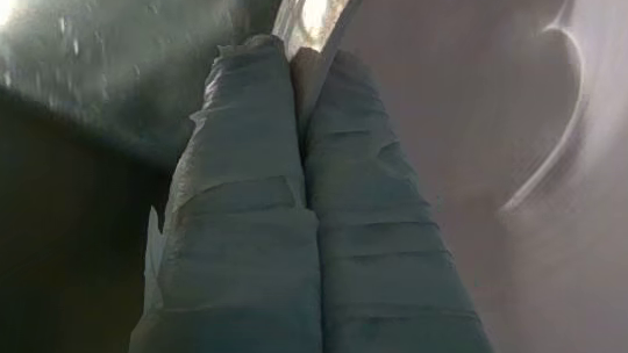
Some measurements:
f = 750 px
Pixel (138, 109) sits 0.406m from the camera.
Relative to the camera, pixel (149, 139) sits at a depth of 0.414m.
The Euclidean distance from pixel (138, 109) to pixel (79, 273) measures 0.108m.
Of the two, pixel (150, 137) and pixel (79, 273), the one nearest the camera is pixel (79, 273).
